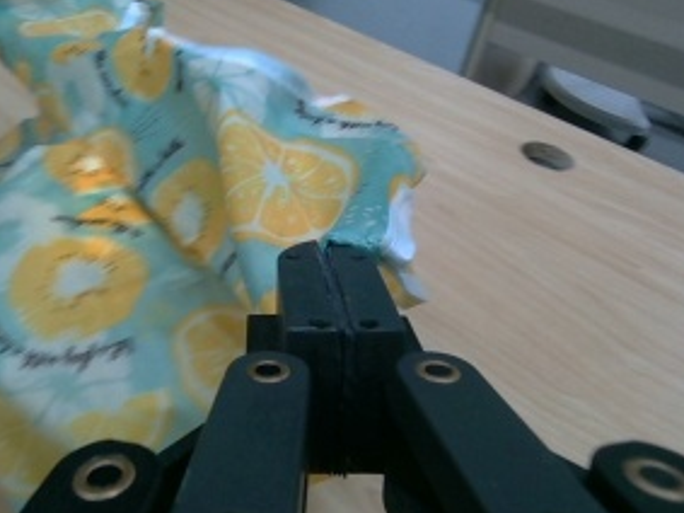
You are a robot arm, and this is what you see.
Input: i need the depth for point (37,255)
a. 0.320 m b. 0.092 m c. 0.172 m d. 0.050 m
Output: c.
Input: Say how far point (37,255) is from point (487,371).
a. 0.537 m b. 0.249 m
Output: b.
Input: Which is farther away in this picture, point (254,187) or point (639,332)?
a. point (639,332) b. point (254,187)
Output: a.
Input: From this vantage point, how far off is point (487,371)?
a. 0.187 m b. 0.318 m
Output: b.
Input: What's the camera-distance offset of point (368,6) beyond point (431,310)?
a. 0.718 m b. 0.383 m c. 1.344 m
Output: c.
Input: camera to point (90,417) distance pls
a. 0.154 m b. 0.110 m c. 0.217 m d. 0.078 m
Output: a.
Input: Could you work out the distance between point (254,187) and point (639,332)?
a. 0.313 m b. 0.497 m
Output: a.
